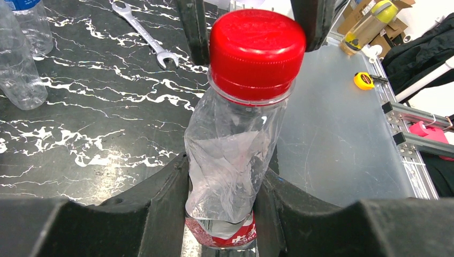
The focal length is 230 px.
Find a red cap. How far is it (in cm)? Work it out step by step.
Position in the image: (257, 37)
Opposite edges: (210, 49), (301, 62)
Size in the image = √((301 − 210)² + (62 − 49)²) = 92 px
Physical size ≈ 2.9 cm
Depth = focal length × physical size / size in the image = 230 × 2.9 / 92 = 7.2 cm
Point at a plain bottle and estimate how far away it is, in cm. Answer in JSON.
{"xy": [22, 88], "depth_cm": 33.6}
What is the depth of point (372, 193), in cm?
53.2
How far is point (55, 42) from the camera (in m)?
0.453
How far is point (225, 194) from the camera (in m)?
0.110
